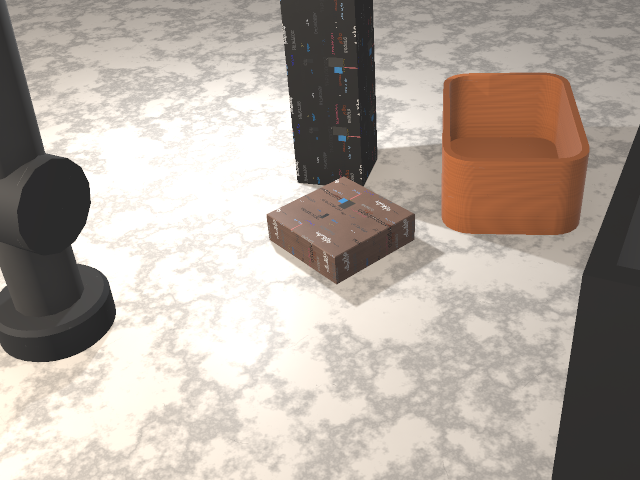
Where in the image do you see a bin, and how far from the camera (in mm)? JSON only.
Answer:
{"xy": [512, 131], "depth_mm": 922}

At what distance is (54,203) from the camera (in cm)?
60.7

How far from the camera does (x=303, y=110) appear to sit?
2.704 feet

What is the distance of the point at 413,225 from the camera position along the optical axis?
30.01 inches

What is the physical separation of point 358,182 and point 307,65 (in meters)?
0.139

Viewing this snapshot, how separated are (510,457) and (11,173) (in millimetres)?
414

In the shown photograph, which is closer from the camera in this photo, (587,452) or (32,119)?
(587,452)

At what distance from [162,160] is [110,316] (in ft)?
0.995

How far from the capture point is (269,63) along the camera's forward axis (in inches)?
46.11

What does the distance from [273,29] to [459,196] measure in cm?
64.6

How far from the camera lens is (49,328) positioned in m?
0.645

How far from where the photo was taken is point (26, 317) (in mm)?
659

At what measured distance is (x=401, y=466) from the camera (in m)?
0.550

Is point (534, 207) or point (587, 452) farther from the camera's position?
point (534, 207)

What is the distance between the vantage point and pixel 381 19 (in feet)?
4.245

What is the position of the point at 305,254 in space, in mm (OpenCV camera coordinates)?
(-14, 14, 745)

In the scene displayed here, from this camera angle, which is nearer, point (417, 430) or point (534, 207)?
point (417, 430)

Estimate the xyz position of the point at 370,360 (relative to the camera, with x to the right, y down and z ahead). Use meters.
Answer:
(0.041, 0.097, 0.639)
